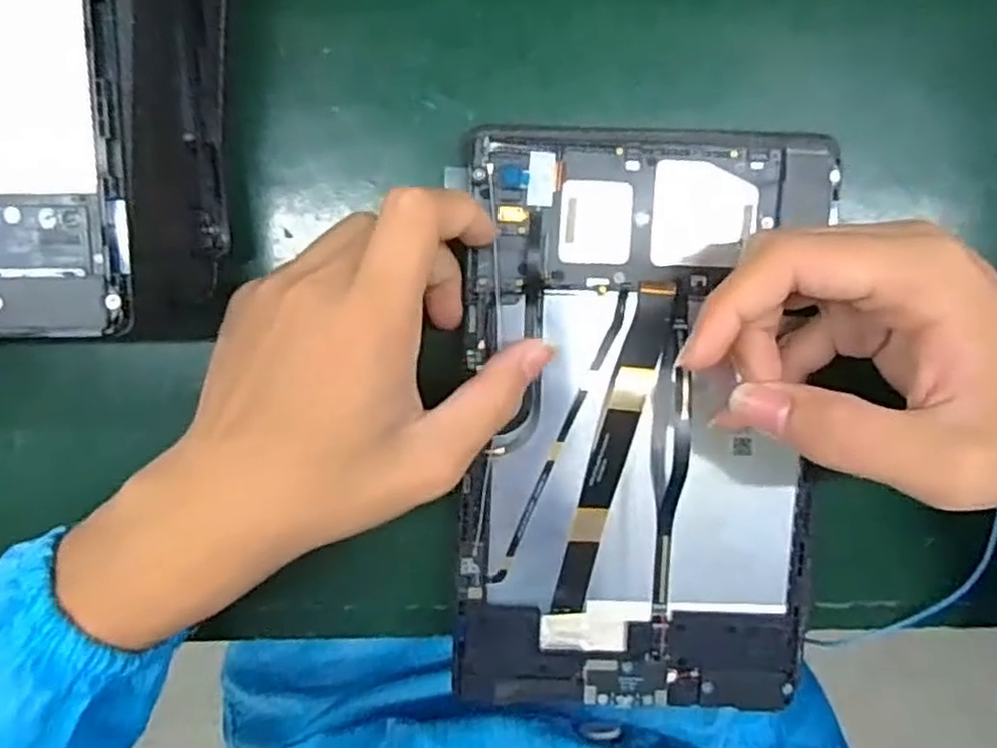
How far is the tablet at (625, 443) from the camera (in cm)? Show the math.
Endpoints: (655, 130), (640, 704)
Actual size ≈ 24.5 cm
Size in the image = sqrt((655 - 640)^2 + (704 - 130)^2) = 574 px
Focal length ≈ 720 px
Distance = focal length * actual size / size in the image = 720 * 24.5 / 574 = 30.7 cm
